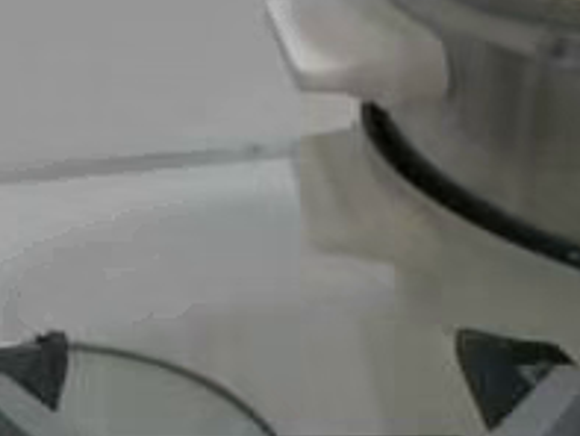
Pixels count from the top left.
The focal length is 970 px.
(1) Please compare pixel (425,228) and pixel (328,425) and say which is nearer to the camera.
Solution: pixel (425,228)
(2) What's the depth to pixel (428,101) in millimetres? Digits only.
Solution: 296
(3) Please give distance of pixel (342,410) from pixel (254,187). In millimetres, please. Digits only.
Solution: 225
